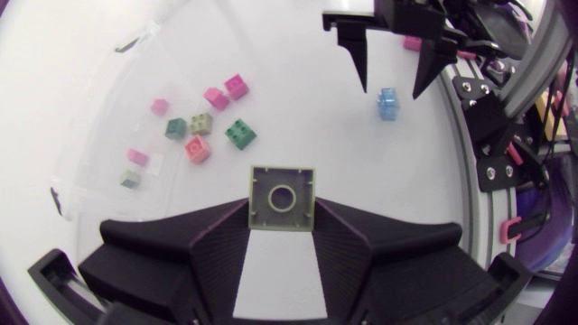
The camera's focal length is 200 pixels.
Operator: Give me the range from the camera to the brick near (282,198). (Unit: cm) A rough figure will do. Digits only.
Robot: 9
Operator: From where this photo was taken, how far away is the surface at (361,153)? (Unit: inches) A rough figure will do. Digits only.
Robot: 9
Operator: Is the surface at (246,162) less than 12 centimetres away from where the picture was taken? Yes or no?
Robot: no
